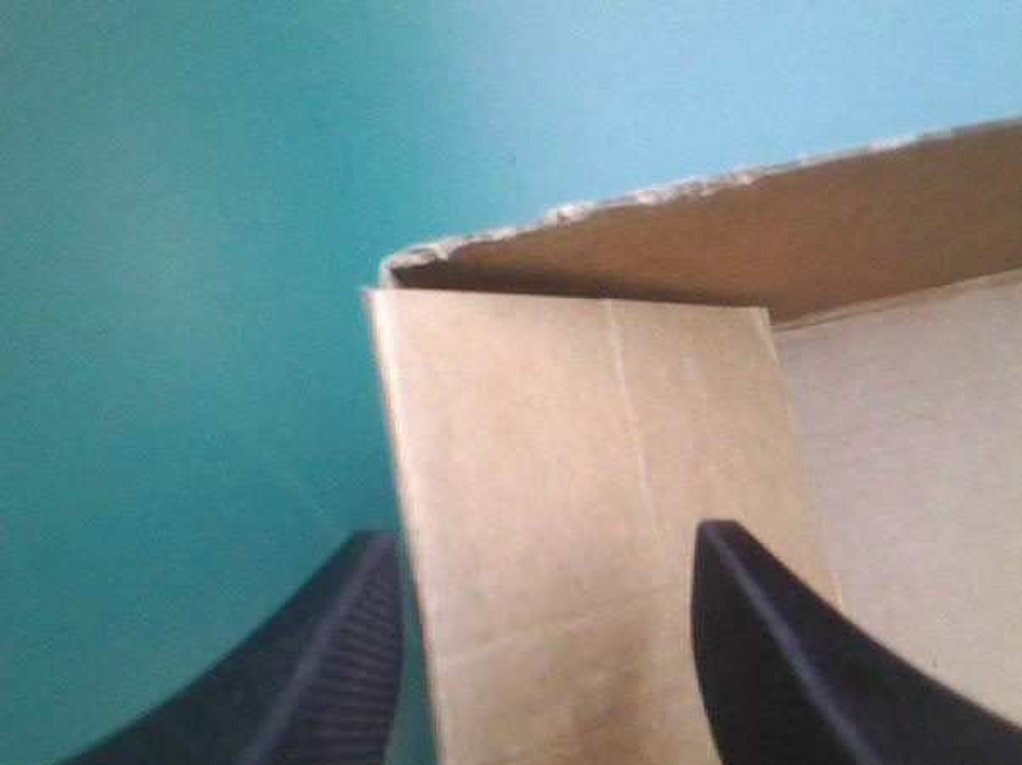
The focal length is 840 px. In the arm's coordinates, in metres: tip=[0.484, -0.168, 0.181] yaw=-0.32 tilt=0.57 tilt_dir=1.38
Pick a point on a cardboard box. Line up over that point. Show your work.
Cardboard box: at (827, 351)
Where the gripper would land: (548, 585)
Offset right in the picture ≈ 0.067 m
Offset up in the picture ≈ 0.053 m
Picture right, in the arm's axes = (cos(yaw), sin(yaw)) = (cos(-0.32), sin(-0.32)) = (0.949, -0.315)
Picture up, in the arm's axes = (-sin(yaw), cos(yaw)) = (0.315, 0.949)
Move = offset right × picture right + offset up × picture up = 0.067 × (0.949, -0.315) + 0.053 × (0.315, 0.949) = (0.080, 0.029) m
Goal = tip + move = (0.484, -0.168) + (0.080, 0.029) = (0.564, -0.139) m
Distance to move = √(0.080² + 0.029²) = 0.085 m
Lined up to begin with (within 0.02 m)? 0.085 ≥ 0.02, so no
